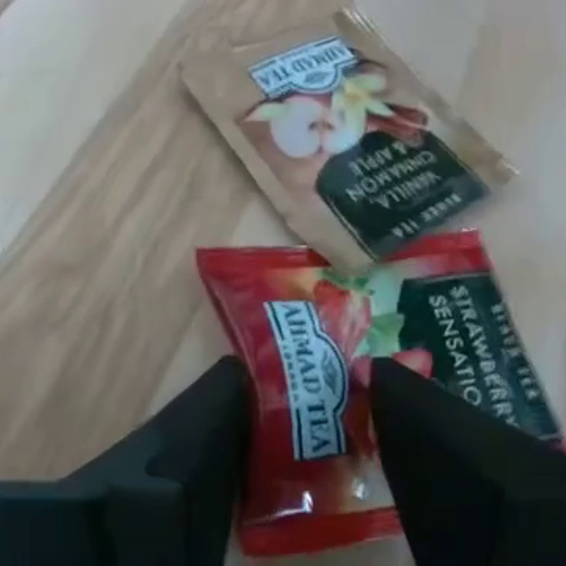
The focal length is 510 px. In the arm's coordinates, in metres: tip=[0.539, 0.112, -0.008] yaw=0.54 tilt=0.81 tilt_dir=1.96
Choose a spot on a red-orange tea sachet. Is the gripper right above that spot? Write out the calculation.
Red-orange tea sachet: at (302, 354)
Going straight down, the gripper lands at: (306, 373)
Error right in the image ≈ -0.003 m
Error up in the image ≈ 0.001 m
Image right, in the arm's axes = (cos(yaw), sin(yaw)) = (cos(0.54), sin(0.54)) = (0.858, 0.514)
Image up, in the arm's axes = (-sin(yaw), cos(yaw)) = (-0.514, 0.858)
Move = error right × image right + error up × image up = -0.003 × (0.858, 0.514) + 0.001 × (-0.514, 0.858) = (-0.003, -0.001) m
Target = tip + move = (0.539, 0.112) + (-0.003, -0.001) = (0.536, 0.111) m
Length of the move = √((-0.003)² + (-0.001)²) = 0.003 m
Lined up (within 0.02 m)? 0.003 < 0.02, so yes
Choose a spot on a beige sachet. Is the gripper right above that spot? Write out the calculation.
Beige sachet: at (343, 134)
Going straight down, the gripper lands at: (306, 373)
Error right in the image ≈ 0.014 m
Error up in the image ≈ 0.068 m
Image right, in the arm's axes = (cos(yaw), sin(yaw)) = (cos(0.54), sin(0.54)) = (0.858, 0.514)
Image up, in the arm's axes = (-sin(yaw), cos(yaw)) = (-0.514, 0.858)
Move = error right × image right + error up × image up = 0.014 × (0.858, 0.514) + 0.068 × (-0.514, 0.858) = (-0.023, 0.066) m
Target = tip + move = (0.539, 0.112) + (-0.023, 0.066) = (0.516, 0.178) m
Length of the move = √((-0.023)² + 0.066²) = 0.070 m
Lined up (within 0.02 m)? 0.070 ≥ 0.02, so no
